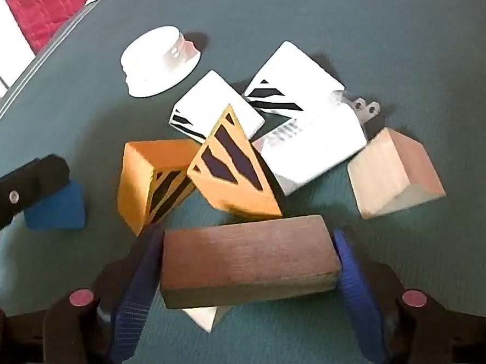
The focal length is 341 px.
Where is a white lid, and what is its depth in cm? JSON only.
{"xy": [160, 68], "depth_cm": 23.2}
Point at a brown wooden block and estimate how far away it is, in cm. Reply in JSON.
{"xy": [251, 260], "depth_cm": 10.6}
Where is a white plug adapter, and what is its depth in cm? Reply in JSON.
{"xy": [312, 150], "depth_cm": 14.1}
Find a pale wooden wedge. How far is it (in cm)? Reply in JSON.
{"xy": [394, 181], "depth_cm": 12.3}
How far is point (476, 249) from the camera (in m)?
0.107
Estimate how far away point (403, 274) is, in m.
0.113
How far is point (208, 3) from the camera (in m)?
0.314
